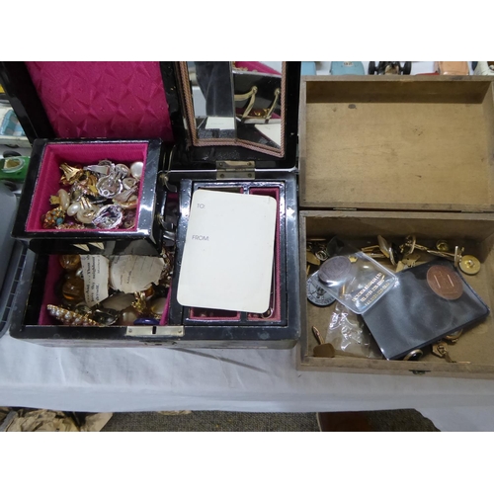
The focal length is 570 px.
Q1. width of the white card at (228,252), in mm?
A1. Somewhere near 76 millimeters.

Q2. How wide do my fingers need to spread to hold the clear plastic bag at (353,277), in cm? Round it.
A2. Somewhere near 5 centimeters.

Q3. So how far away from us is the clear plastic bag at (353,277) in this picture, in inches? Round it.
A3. 21 inches.

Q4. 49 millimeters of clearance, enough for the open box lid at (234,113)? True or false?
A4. false

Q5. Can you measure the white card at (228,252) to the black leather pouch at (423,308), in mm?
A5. My estimate is 184 millimeters.

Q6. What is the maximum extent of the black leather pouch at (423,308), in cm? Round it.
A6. 10 centimeters.

